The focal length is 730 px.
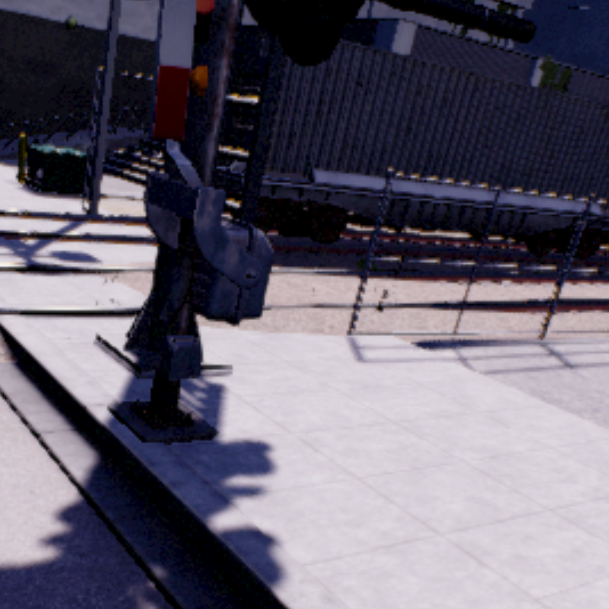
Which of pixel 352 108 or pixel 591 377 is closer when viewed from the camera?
pixel 591 377

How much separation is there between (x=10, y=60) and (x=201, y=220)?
2655 cm

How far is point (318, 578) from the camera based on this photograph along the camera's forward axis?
13.9ft

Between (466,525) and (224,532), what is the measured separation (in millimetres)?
1882

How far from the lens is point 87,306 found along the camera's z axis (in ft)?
29.2

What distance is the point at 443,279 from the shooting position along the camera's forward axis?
15774 mm

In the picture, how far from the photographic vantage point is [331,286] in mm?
12861

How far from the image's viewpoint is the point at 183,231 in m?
5.48

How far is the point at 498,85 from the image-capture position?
1846cm

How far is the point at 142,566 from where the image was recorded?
4.29 m

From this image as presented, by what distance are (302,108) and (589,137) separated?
30.5 feet

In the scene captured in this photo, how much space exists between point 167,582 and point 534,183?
17981 millimetres

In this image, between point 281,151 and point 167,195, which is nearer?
point 167,195

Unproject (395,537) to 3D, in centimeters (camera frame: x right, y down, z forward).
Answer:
(59, 158, 496)

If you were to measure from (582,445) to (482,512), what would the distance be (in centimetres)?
240

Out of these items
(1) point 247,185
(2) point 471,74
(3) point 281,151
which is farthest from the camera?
(2) point 471,74

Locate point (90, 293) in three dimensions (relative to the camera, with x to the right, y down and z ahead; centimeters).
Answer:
(-289, -16, 955)

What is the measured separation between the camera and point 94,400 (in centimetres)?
600

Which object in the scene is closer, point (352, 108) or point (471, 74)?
point (352, 108)

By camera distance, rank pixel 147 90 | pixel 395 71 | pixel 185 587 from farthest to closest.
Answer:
1. pixel 147 90
2. pixel 395 71
3. pixel 185 587

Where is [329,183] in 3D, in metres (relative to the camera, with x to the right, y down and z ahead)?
(0.37, -2.39, 15.89)

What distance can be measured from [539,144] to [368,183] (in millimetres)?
5532

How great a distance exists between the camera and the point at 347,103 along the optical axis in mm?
15877
